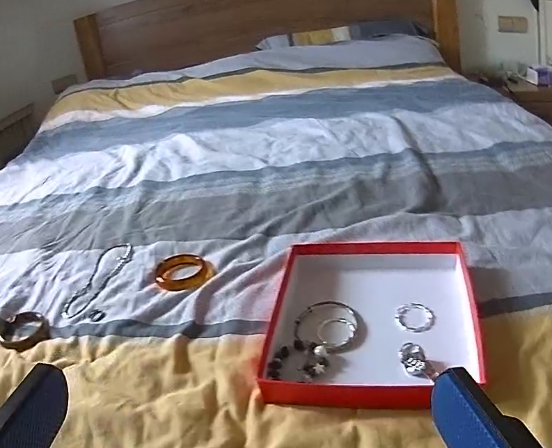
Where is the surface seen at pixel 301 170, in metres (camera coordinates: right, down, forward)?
(0.050, -0.102, 0.815)

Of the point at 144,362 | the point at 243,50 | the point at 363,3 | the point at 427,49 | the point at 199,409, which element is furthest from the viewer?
the point at 243,50

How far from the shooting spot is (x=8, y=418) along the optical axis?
72 mm

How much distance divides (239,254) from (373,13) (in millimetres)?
1650

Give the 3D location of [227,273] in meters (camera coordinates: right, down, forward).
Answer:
(-0.063, 0.066, 0.561)

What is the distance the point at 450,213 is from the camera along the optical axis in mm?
603

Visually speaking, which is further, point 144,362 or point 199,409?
point 144,362

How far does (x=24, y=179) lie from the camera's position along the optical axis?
111.1cm

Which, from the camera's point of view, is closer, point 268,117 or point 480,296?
point 480,296

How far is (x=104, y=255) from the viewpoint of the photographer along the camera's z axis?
0.648 m

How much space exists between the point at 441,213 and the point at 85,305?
0.520m

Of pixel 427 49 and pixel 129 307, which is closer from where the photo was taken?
pixel 129 307

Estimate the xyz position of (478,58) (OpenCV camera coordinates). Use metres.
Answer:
(1.034, -0.847, 1.892)

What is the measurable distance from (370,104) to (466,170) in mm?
538

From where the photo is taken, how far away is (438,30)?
1772 millimetres

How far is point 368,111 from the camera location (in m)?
1.122

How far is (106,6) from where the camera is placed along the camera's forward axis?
189.0cm

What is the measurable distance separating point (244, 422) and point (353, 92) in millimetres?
1190

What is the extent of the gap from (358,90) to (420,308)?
1.052 metres

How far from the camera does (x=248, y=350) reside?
1.421 ft

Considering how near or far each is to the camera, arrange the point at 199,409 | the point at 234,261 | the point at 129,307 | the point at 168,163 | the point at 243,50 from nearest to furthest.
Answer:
the point at 199,409 → the point at 129,307 → the point at 234,261 → the point at 168,163 → the point at 243,50

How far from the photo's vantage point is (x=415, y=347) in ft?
1.328

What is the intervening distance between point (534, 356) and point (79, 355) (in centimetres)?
50.0
